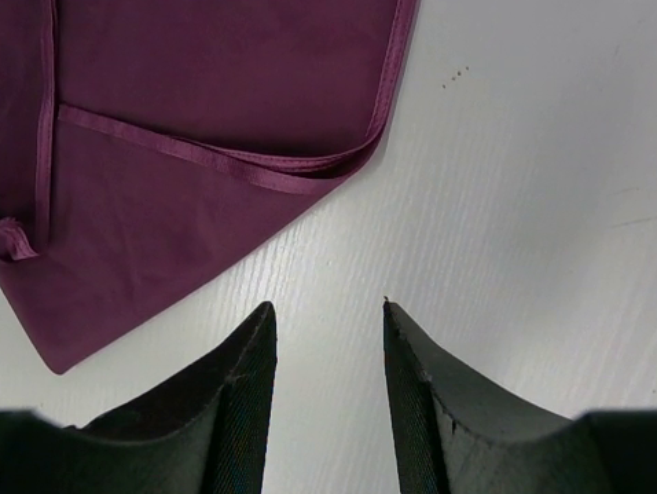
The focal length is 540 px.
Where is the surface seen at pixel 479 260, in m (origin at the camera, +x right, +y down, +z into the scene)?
(0.069, 0.006, 0.247)

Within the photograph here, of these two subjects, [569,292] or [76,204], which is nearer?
[569,292]

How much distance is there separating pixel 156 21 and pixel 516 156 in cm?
18.7

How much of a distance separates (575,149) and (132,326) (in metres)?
0.251

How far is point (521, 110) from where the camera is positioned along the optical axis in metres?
0.227

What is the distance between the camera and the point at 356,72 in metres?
0.243

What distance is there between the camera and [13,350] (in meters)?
0.353

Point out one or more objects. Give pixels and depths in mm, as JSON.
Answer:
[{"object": "napkin", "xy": [213, 81], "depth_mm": 265}]

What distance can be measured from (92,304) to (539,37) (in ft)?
0.901

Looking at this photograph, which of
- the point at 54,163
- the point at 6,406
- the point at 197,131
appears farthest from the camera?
the point at 6,406

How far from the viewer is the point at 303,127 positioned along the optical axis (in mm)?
257

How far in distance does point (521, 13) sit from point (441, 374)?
7.25 inches

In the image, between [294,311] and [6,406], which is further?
[6,406]

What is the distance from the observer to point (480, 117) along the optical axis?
23.3 centimetres

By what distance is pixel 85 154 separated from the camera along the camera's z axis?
29.7 cm

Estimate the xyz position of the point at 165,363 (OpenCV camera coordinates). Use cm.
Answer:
(-9.5, 6.8, 31.6)

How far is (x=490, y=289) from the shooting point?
249 millimetres

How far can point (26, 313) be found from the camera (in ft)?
1.090
